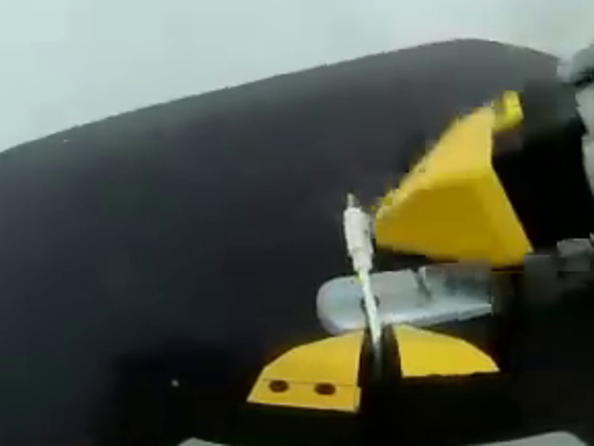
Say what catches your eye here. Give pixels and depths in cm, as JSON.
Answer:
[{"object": "black tabletop", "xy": [11, 266], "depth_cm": 15.8}, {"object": "silver plug", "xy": [360, 235], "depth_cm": 14.4}]

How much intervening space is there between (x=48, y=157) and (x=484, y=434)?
10.66 inches

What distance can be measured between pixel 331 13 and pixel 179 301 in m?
0.30

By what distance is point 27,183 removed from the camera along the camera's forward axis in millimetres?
216

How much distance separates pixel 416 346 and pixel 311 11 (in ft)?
1.04

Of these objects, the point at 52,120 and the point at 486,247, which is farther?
the point at 52,120

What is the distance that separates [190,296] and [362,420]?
0.08m

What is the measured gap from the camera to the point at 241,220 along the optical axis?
0.18 m

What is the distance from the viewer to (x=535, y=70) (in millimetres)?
329

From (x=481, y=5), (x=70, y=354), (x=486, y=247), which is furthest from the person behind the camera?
(x=481, y=5)

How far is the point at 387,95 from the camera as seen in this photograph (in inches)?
11.28

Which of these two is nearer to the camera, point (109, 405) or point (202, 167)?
point (109, 405)

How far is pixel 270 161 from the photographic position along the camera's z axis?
0.22 meters

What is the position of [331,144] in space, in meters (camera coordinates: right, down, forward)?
(0.019, -0.042, 0.231)

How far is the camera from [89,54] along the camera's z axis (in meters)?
0.27

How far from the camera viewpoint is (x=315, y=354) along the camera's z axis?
0.10 m

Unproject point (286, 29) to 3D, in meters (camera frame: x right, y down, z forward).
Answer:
(-0.012, -0.158, 0.336)

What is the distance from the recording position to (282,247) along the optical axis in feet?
0.53
